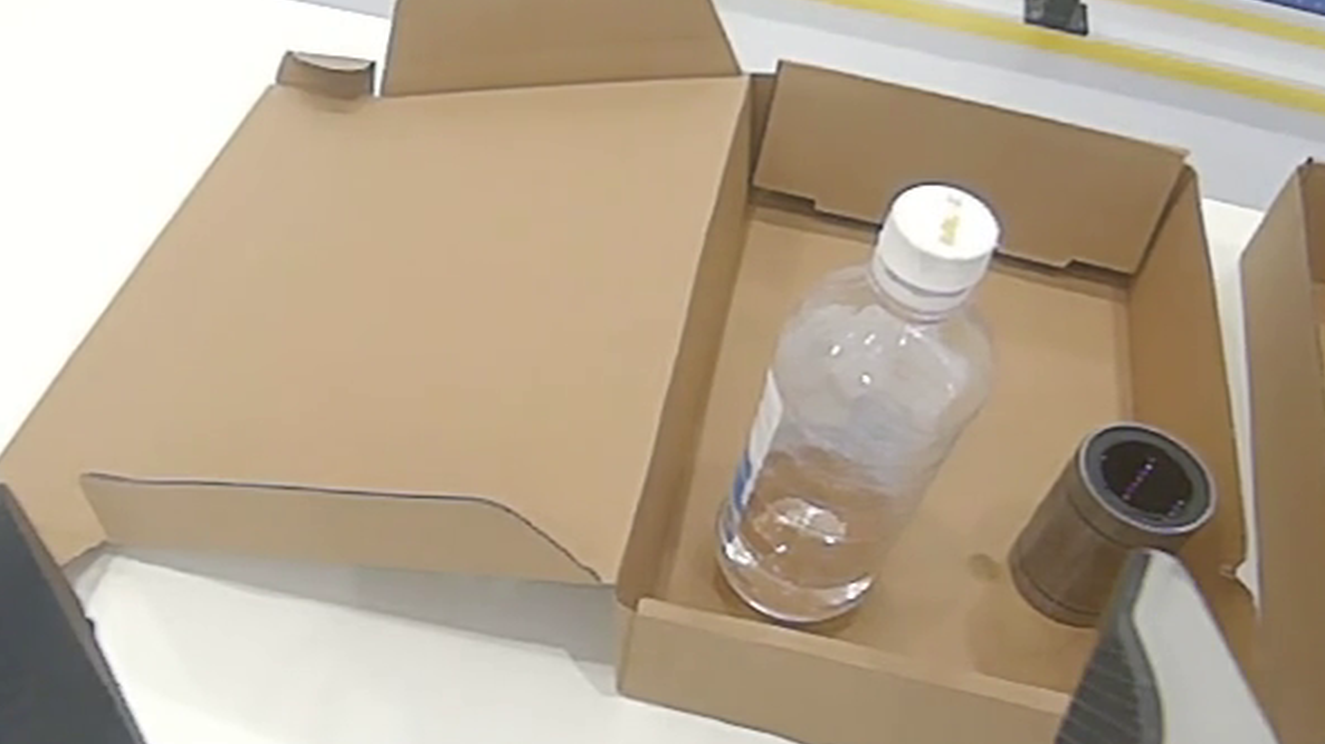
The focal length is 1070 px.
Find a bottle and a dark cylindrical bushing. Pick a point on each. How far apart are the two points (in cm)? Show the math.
Bottle: pixel (877, 385), depth ≈ 31.7 cm
Dark cylindrical bushing: pixel (1133, 483), depth ≈ 40.0 cm
Difference across the image ≈ 12.3 cm
Depth difference = 40.0 - 31.7 = 8.3 cm
Distance = √(difference across the image² + depth difference²) = √(12.3² + 8.3²) = 14.8 cm
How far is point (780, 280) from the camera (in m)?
0.533
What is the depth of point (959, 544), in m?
0.450
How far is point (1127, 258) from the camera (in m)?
0.532
